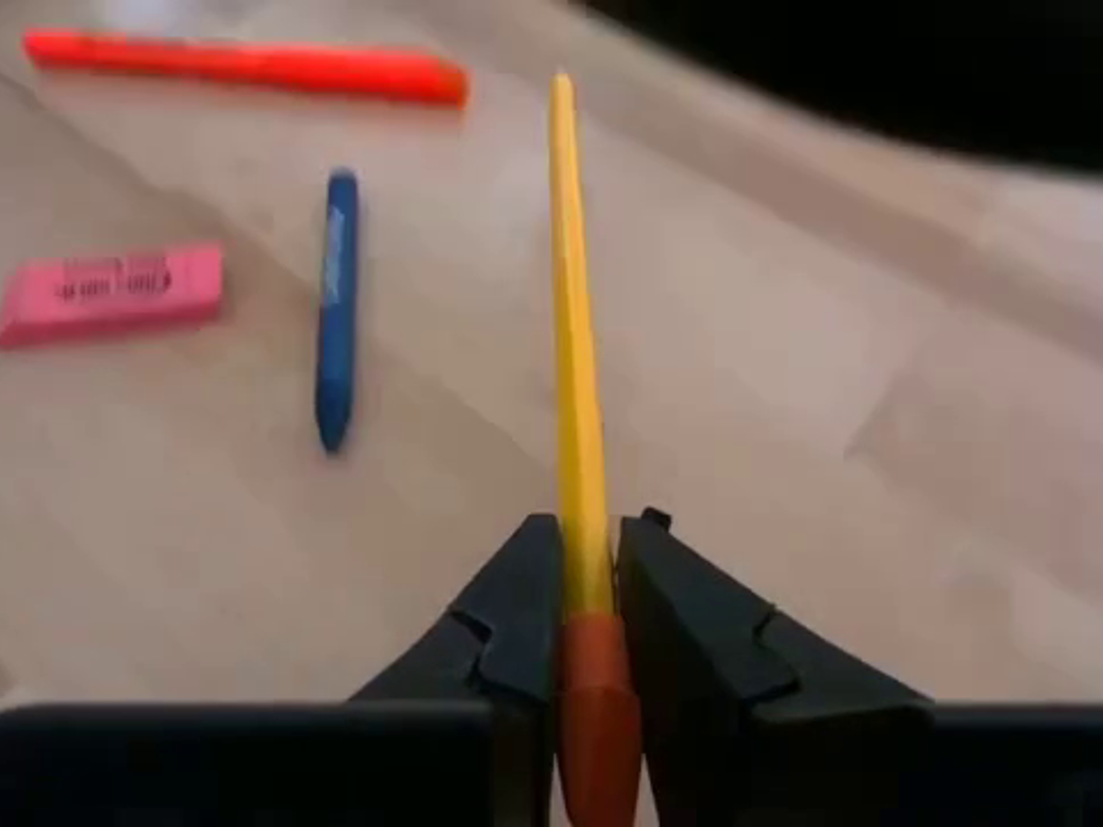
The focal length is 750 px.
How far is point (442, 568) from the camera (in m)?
0.139
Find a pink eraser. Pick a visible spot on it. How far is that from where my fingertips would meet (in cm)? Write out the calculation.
Where the fingertips would meet: at (597, 544), depth ≈ 10.9 cm
Pink eraser: at (141, 290), depth ≈ 16.8 cm
Ahead = object depth - fingertip depth = 16.8 - 10.9 = 5.9 cm
Right of the fingertips ≈ -9.7 cm
Down from the fingertips ≈ -4.7 cm
Distance = √(ahead² + right² + down²) = √(5.9² + (-9.7)² + (-4.7)²) = 12.3 cm
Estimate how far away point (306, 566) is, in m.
0.137
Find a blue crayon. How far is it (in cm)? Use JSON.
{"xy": [338, 263], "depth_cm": 18.0}
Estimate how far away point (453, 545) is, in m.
0.142
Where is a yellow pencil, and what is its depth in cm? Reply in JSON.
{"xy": [600, 756], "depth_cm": 8.2}
